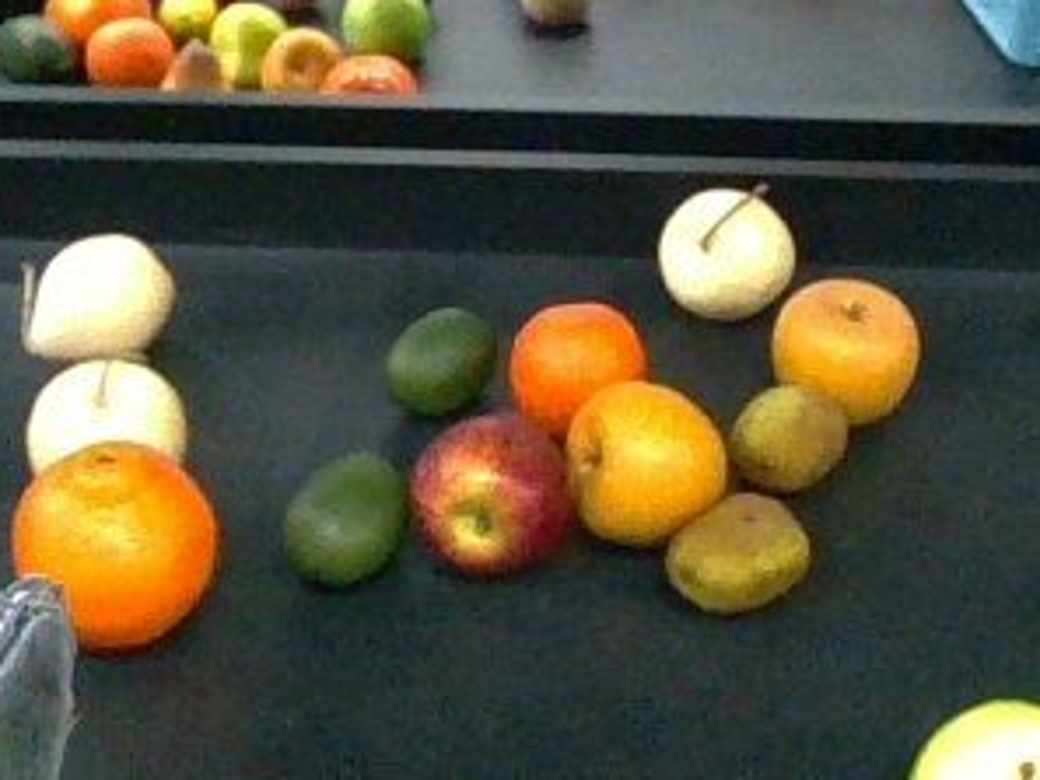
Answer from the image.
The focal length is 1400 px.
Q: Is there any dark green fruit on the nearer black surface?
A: Yes, there is
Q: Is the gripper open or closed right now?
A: Can't tell from this view
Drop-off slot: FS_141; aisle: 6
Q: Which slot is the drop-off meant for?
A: FS_141
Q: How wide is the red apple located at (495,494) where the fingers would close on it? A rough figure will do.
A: About 3 inches.
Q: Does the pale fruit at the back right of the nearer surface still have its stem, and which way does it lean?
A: Its stem is still attached and leans up to the right.
